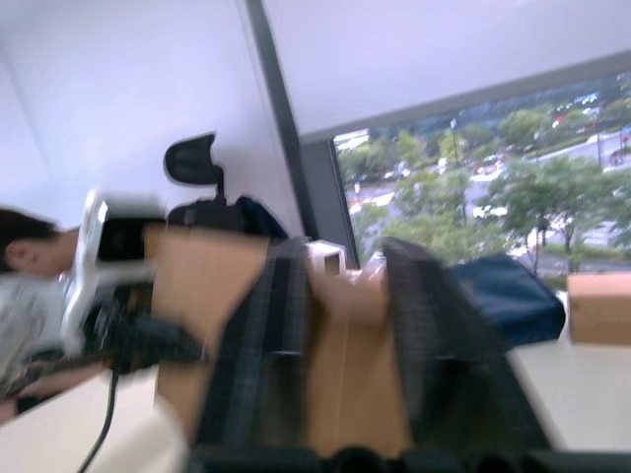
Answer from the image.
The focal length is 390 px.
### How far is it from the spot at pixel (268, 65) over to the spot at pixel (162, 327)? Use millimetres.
approx 1174 mm

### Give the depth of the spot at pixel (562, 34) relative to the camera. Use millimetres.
Roughly 927 mm.

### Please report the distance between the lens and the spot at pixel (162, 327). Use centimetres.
Somewhere near 21.9 cm.

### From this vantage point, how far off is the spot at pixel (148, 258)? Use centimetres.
I'd say 24.8 cm.

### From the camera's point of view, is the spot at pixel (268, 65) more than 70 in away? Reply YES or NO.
NO

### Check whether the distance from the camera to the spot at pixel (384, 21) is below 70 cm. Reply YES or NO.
NO

